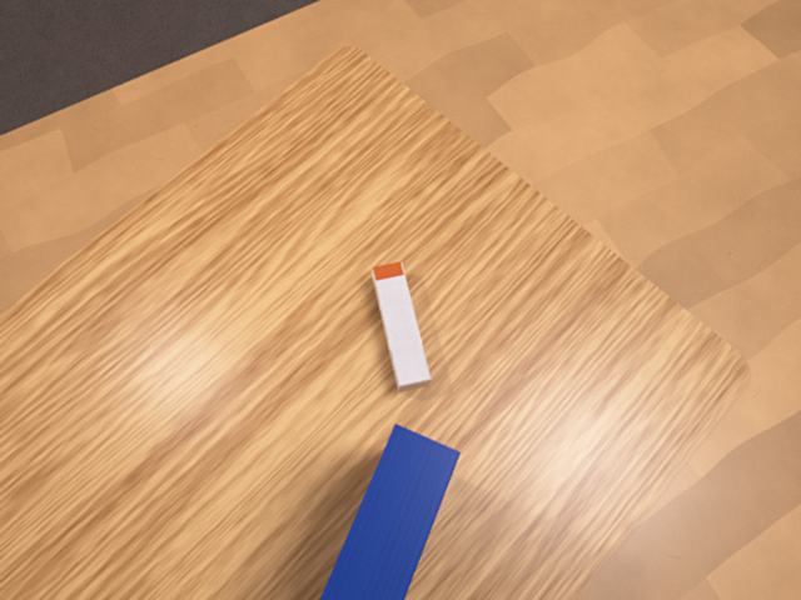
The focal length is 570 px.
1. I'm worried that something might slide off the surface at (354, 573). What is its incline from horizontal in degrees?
Approx. 0 deg
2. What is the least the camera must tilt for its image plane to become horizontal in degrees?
Approx. 19 deg
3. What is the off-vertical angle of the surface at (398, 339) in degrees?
Approx. 90 deg
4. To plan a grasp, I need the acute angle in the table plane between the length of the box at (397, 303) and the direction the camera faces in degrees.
Approx. 13 deg
